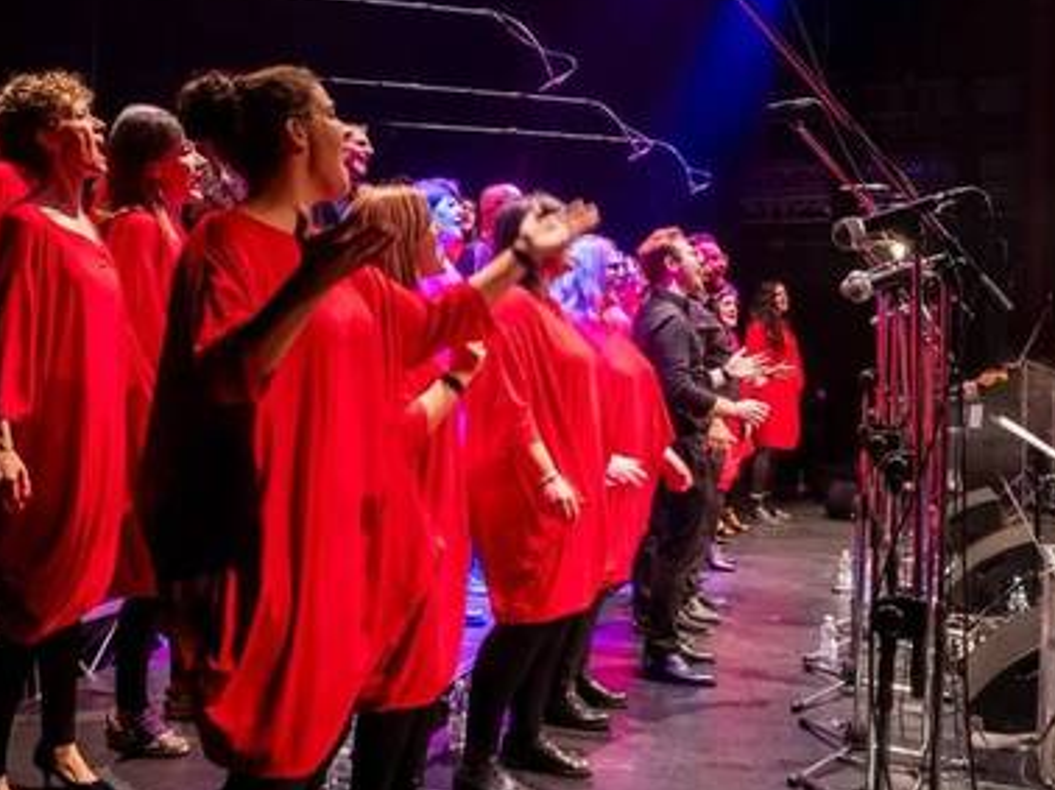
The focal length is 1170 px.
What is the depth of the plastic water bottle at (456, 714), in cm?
488.3
